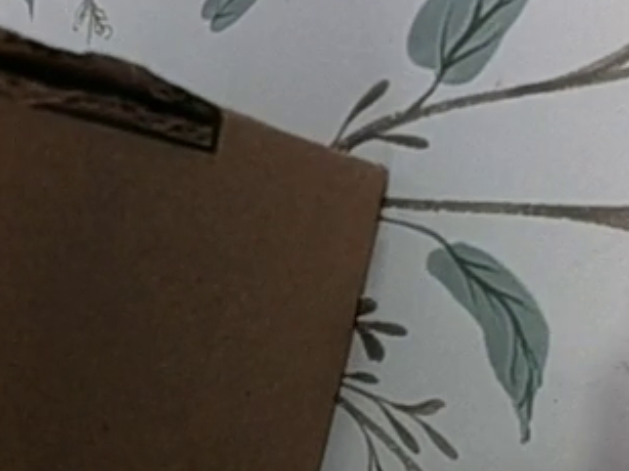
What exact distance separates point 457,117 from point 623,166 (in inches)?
0.94

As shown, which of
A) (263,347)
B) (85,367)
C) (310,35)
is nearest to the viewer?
(85,367)

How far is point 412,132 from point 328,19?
0.081 feet

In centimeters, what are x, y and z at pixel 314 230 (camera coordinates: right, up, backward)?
(0.0, 0.1, -8.4)

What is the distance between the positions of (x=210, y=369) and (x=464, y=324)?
0.113 ft

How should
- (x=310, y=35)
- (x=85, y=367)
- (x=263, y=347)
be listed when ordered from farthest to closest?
(x=310, y=35) → (x=263, y=347) → (x=85, y=367)

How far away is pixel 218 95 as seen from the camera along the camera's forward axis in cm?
11.8

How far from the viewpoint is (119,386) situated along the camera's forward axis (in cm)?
6.3

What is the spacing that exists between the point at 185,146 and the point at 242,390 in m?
0.030

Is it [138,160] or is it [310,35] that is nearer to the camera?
[138,160]

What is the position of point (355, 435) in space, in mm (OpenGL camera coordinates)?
(6, -28, -95)

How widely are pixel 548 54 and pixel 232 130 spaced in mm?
44

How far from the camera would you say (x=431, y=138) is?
0.310 feet

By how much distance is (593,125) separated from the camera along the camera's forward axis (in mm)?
82

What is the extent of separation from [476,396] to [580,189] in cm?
2.9

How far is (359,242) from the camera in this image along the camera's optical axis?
0.306 feet

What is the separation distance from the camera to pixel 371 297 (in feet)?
0.318

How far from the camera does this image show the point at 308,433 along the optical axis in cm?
9.2

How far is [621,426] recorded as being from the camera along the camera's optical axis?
76mm

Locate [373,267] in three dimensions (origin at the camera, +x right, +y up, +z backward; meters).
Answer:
(0.008, -0.004, -0.097)

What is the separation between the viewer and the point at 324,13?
0.107 m

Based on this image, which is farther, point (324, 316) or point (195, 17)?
point (195, 17)

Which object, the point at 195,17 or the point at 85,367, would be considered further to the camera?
the point at 195,17
